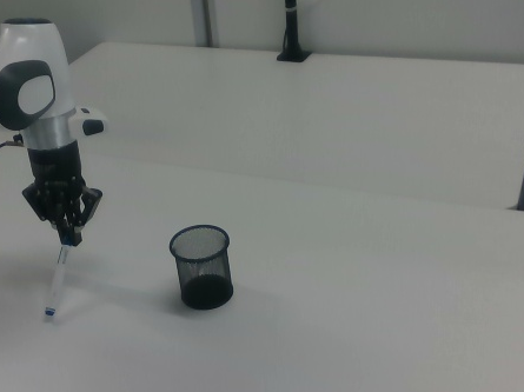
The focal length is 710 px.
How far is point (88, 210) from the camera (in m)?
1.093
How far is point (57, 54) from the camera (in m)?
0.992
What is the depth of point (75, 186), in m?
1.083
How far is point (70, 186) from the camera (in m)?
1.087
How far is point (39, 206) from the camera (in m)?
1.129
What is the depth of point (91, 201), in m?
1.084
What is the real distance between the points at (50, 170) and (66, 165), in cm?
2.5
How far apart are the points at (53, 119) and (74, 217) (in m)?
0.179
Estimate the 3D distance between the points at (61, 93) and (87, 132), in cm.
7.1
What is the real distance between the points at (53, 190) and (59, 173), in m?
0.051
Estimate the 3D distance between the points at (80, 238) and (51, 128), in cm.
20.3
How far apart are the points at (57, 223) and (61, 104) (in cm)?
20.7
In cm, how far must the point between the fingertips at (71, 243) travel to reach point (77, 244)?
1.6
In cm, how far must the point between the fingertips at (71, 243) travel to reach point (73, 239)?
2.2
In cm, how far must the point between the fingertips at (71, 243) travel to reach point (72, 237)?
2.5
